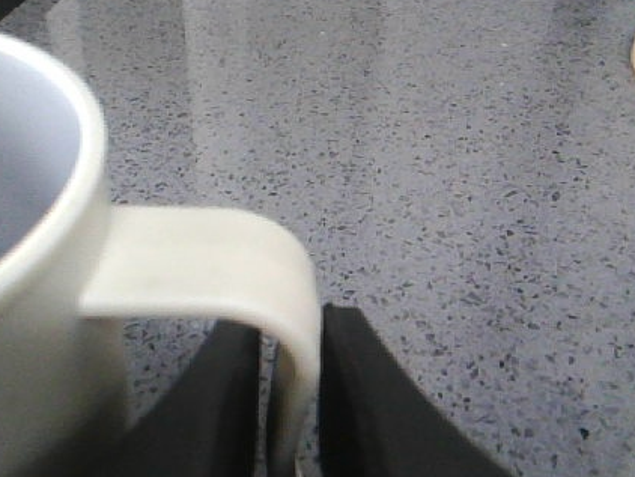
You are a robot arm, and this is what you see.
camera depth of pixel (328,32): 13.5 in
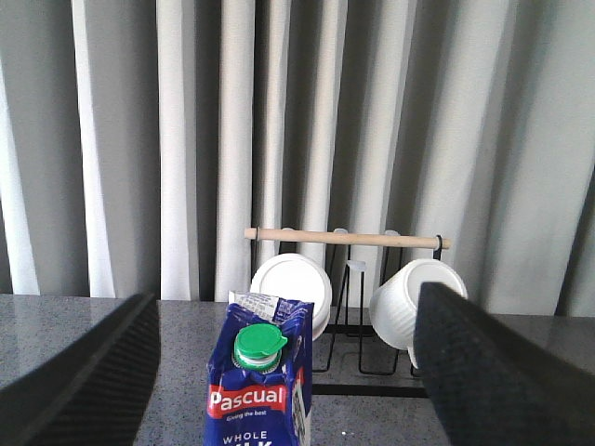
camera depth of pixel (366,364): 23.0 in
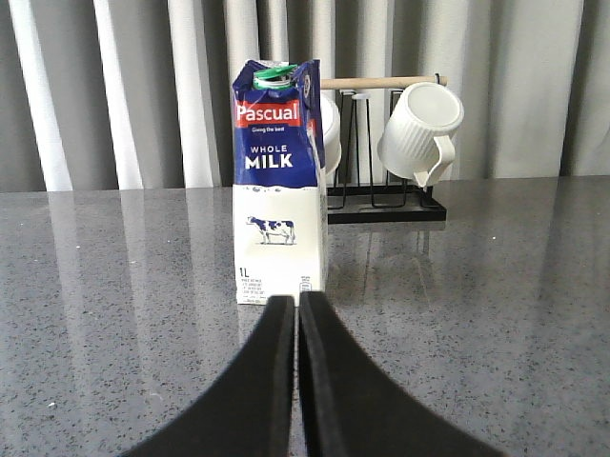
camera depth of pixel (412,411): 2.7 in
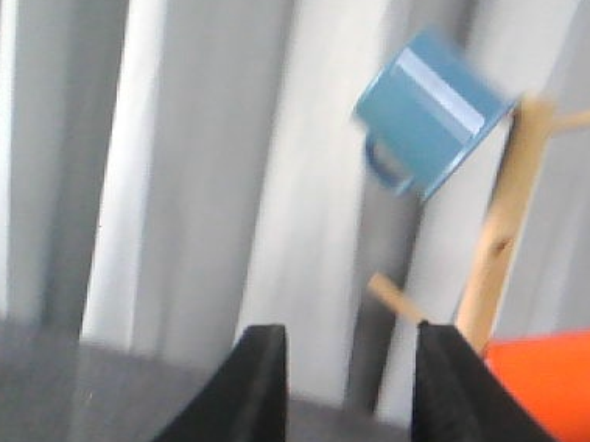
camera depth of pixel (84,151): 26.6 in
